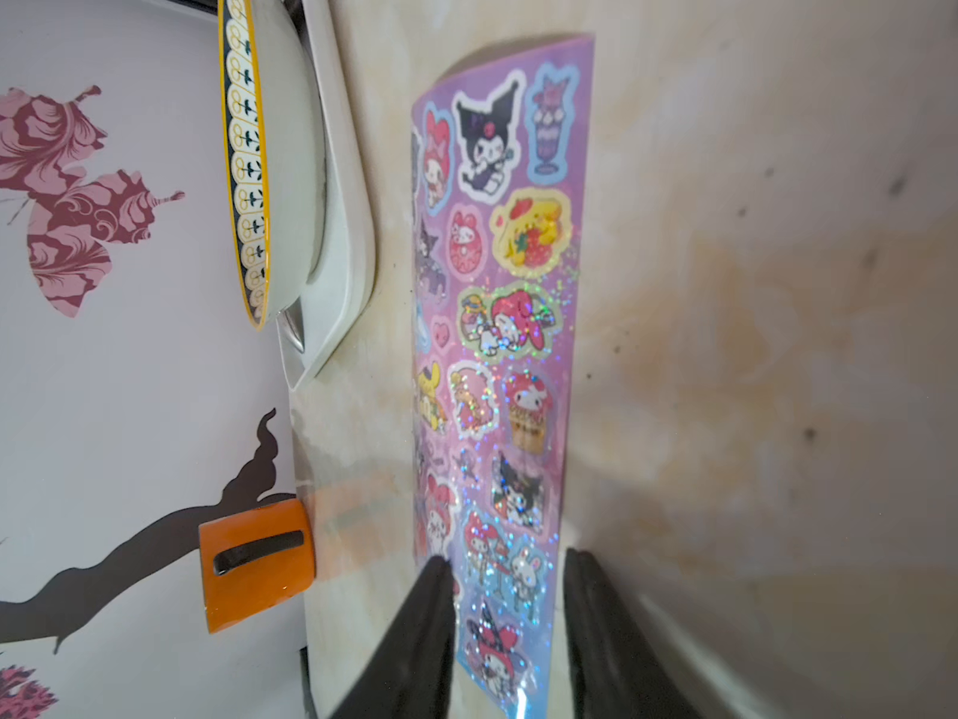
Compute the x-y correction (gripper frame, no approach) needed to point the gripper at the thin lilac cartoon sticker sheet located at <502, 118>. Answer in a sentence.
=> The gripper should go 0.3 centimetres left and 9.0 centimetres up.
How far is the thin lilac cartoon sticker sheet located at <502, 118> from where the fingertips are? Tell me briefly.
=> 10.1 centimetres from the fingertips.
